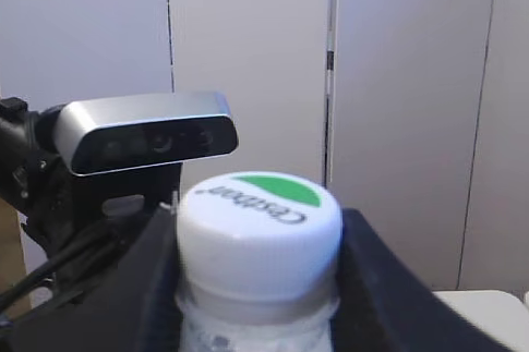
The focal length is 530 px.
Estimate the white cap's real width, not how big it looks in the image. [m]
About 0.029 m.

